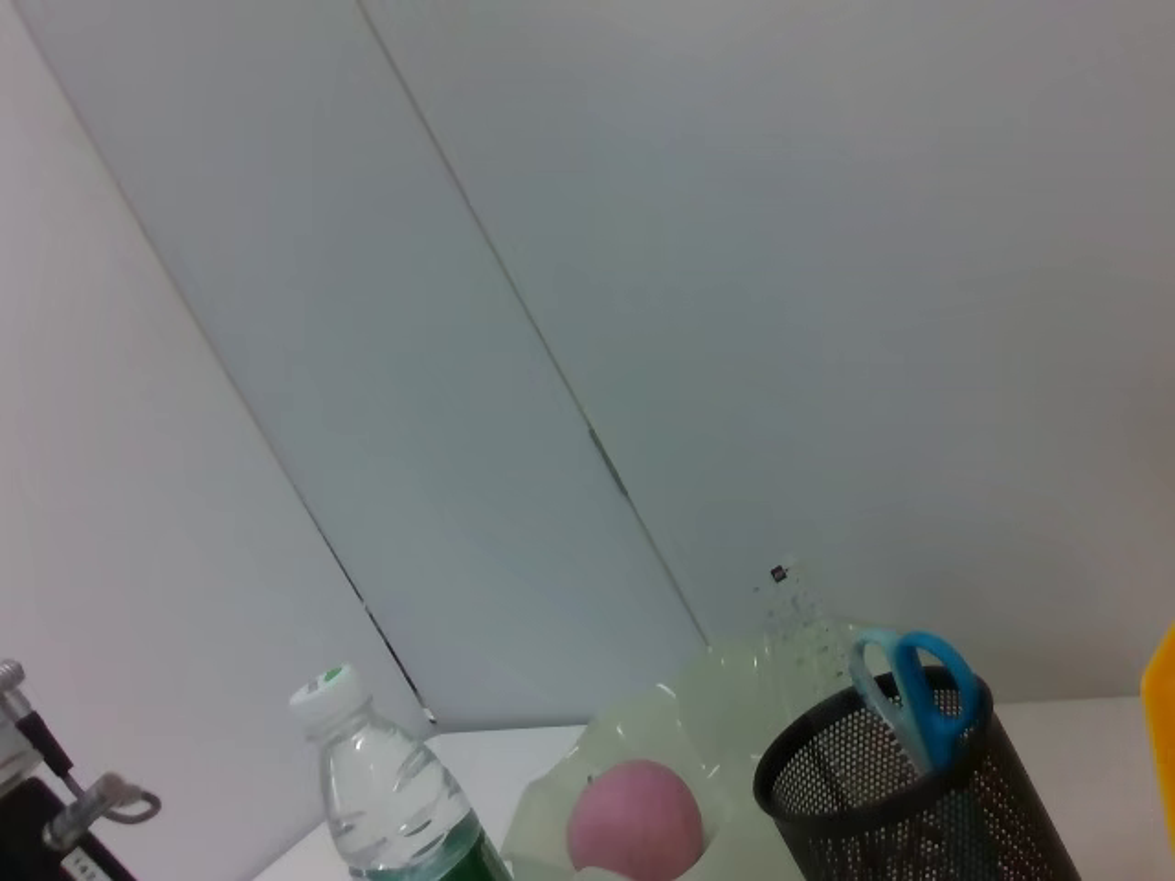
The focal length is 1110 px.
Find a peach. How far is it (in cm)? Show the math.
Pixel: (632, 819)
Edge pixels: (570, 820), (700, 820)
Size in pixels = 700 − 570 = 130 px
True size ≈ 6.3 cm
Distance from the camera = focal length × true size ÷ size in pixels = 1110 × 6.3 ÷ 130 = 53.8 cm
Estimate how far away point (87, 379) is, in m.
0.89
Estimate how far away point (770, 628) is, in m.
0.64
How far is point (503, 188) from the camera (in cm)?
62.5
